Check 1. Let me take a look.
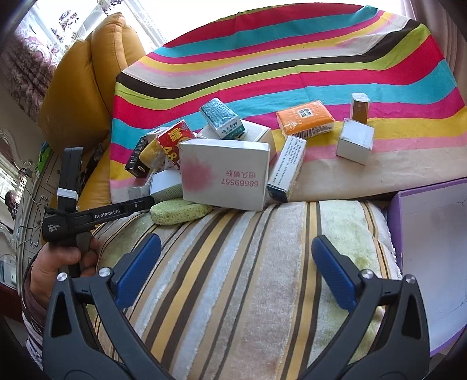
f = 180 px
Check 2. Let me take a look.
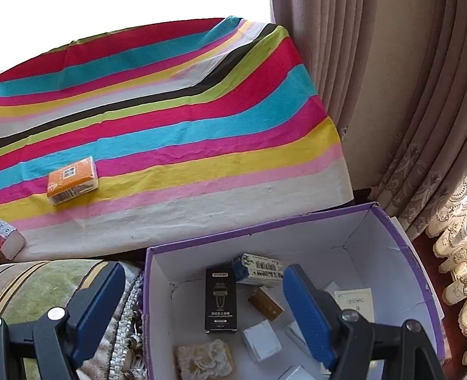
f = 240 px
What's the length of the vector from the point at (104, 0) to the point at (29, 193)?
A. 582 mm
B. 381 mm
A
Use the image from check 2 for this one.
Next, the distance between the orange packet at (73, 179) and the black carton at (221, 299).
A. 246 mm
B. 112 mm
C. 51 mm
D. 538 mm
A
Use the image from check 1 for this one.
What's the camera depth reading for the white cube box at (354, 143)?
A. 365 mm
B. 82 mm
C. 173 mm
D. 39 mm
C
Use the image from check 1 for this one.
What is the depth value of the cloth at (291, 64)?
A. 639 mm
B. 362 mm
B
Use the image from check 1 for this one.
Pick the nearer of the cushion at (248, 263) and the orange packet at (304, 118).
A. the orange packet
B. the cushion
B
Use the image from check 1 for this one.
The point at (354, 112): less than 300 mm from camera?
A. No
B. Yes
B
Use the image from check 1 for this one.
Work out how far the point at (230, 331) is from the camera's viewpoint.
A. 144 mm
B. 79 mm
B
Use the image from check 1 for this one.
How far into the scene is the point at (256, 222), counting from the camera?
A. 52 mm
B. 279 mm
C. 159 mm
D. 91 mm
C
